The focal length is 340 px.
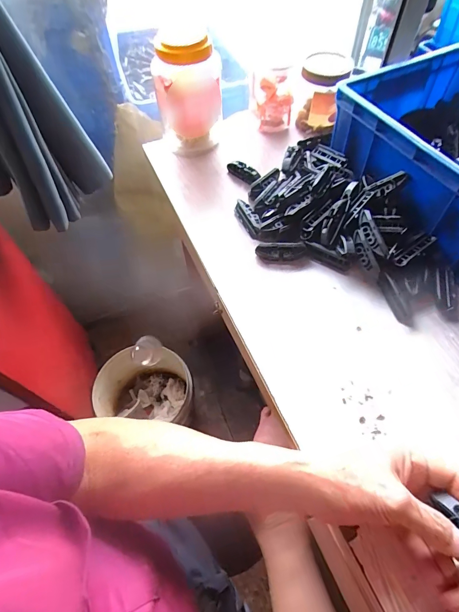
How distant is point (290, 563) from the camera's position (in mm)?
452

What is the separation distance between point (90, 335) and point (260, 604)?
38.43 inches

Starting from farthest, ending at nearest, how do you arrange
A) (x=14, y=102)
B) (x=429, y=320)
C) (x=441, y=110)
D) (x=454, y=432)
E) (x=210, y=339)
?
(x=210, y=339) → (x=441, y=110) → (x=14, y=102) → (x=429, y=320) → (x=454, y=432)

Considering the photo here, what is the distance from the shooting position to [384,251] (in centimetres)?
43.7

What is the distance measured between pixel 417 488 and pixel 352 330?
0.186 meters

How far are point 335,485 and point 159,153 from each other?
593 mm

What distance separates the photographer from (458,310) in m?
0.434

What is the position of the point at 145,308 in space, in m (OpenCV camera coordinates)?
(-0.312, 0.009, 1.277)

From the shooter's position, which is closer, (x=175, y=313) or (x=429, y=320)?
(x=429, y=320)

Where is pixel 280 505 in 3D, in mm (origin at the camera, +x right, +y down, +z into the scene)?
(45, 177, 303)

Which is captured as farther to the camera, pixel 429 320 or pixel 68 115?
pixel 68 115

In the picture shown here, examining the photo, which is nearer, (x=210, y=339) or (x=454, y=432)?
(x=454, y=432)

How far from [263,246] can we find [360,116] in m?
0.229

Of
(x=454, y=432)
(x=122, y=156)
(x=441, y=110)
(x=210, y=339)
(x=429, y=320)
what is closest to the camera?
(x=454, y=432)

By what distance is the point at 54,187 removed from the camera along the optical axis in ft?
2.109

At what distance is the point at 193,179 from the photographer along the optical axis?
59.9cm

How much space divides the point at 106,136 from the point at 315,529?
0.908m

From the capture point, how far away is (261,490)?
11.87 inches

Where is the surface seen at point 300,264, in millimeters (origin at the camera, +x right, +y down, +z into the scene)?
(99, -57, 479)

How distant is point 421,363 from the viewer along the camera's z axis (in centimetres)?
40.1

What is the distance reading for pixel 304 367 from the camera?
0.412 m

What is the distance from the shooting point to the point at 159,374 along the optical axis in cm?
110.7

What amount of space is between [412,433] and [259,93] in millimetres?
575
